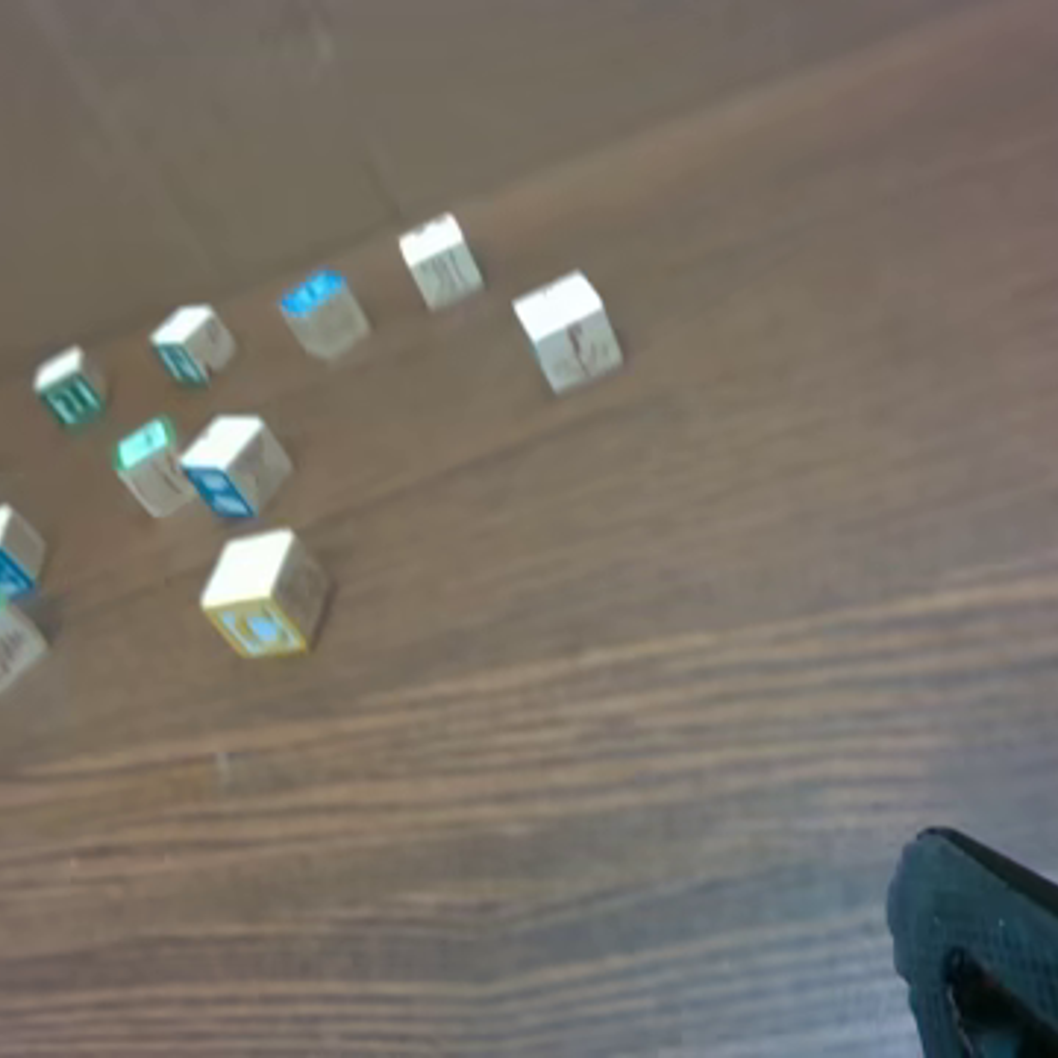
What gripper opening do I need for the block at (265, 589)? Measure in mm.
Around 41mm, I'd say.
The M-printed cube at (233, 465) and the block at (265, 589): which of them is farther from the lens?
That would be the M-printed cube.
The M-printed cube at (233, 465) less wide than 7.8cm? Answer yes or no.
yes
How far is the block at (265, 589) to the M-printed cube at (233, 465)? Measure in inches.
~3.8in
